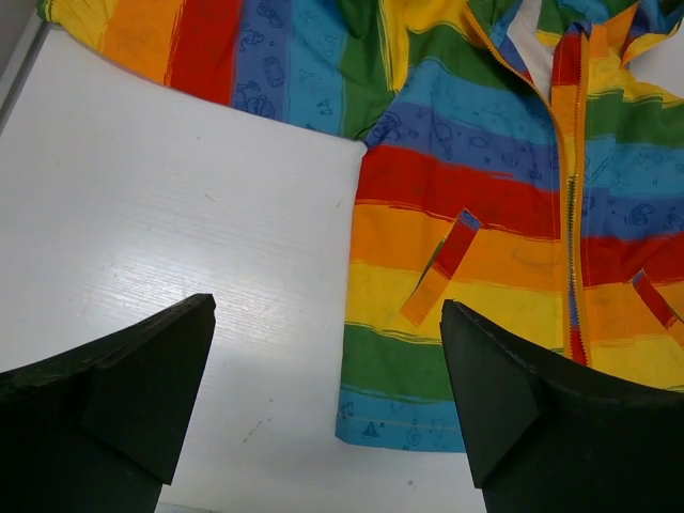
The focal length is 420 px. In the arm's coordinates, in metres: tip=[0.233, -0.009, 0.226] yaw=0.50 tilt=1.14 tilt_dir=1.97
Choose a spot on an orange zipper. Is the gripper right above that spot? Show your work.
Orange zipper: pixel (571, 235)
Spot straight below the gripper: (278, 339)
Offset right in the picture ≈ 0.294 m
Offset up in the picture ≈ 0.111 m
Picture right, in the arm's axes = (cos(yaw), sin(yaw)) = (cos(0.50), sin(0.50)) = (0.878, 0.479)
Picture up, in the arm's axes = (-sin(yaw), cos(yaw)) = (-0.479, 0.878)
Move = offset right * picture right + offset up * picture up = 0.294 * (0.878, 0.479) + 0.111 * (-0.479, 0.878) = (0.205, 0.238) m
New position = tip + move = (0.233, -0.009) + (0.205, 0.238) = (0.438, 0.229) m
Distance to move = sqrt(0.205^2 + 0.238^2) = 0.314 m
Lined up (within 0.02 m)? 0.314 >= 0.02, so no
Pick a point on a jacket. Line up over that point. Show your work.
Jacket: pixel (528, 208)
Spot straight below the gripper: (278, 339)
Offset right in the picture ≈ 0.248 m
Offset up in the picture ≈ 0.137 m
Picture right, in the arm's axes = (cos(yaw), sin(yaw)) = (cos(0.50), sin(0.50)) = (0.878, 0.479)
Picture up, in the arm's axes = (-sin(yaw), cos(yaw)) = (-0.479, 0.878)
Move = offset right * picture right + offset up * picture up = 0.248 * (0.878, 0.479) + 0.137 * (-0.479, 0.878) = (0.152, 0.239) m
New position = tip + move = (0.233, -0.009) + (0.152, 0.239) = (0.385, 0.230) m
Distance to move = sqrt(0.152^2 + 0.239^2) = 0.283 m
Lined up before moving (within 0.02 m)? 0.283 >= 0.02, so no
